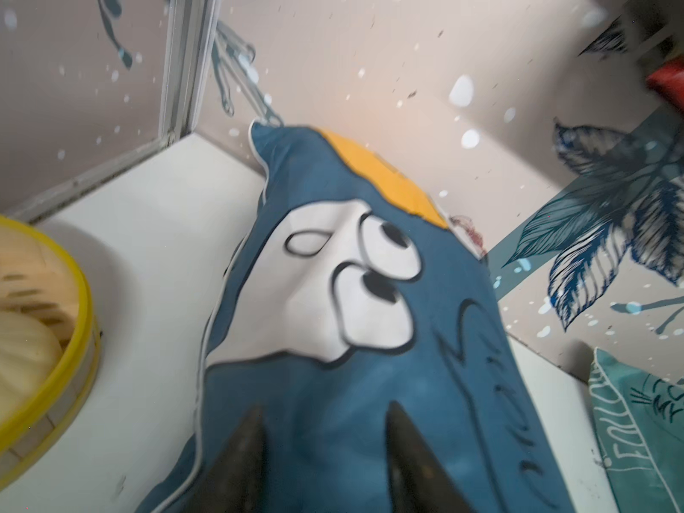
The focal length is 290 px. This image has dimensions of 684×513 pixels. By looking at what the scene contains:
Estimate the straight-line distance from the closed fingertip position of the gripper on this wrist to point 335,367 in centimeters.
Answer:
2.8

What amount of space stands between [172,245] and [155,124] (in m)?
0.247

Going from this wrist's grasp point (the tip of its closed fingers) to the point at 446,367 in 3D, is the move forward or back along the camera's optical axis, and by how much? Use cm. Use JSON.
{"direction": "forward", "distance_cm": 7.0}

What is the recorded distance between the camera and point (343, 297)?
0.497ft

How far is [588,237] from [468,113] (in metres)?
0.268

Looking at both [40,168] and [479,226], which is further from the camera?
[479,226]

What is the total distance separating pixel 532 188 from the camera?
0.443 m

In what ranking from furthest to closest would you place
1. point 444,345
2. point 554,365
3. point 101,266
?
point 554,365, point 101,266, point 444,345

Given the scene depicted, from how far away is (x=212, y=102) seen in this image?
1.460ft

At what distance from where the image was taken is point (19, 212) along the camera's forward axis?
0.927 feet

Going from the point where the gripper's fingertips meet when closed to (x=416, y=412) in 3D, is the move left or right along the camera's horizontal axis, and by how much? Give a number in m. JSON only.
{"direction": "right", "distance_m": 0.040}

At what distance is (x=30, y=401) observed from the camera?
138mm

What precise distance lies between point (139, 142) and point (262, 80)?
0.210m

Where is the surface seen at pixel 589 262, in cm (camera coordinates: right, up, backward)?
(39.8, -0.9, -49.4)

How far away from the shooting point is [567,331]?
58.0 centimetres

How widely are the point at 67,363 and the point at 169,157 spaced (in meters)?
0.301

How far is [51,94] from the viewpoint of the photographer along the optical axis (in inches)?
10.39

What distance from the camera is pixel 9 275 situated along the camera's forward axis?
0.632ft

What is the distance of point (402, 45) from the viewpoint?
1.200 ft

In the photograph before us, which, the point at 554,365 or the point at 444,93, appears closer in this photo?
the point at 444,93

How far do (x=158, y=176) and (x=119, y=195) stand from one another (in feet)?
0.180

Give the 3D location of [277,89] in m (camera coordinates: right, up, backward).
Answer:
(-0.097, 0.234, -0.419)

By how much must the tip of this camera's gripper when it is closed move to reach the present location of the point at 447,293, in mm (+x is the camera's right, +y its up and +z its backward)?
(83, 24, -121)

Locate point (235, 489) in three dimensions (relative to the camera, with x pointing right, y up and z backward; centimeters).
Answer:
(-2.4, -5.0, -6.4)

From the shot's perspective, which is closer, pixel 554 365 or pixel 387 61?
pixel 387 61

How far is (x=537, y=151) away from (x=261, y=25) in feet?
1.344

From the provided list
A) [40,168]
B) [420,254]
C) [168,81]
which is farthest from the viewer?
[168,81]
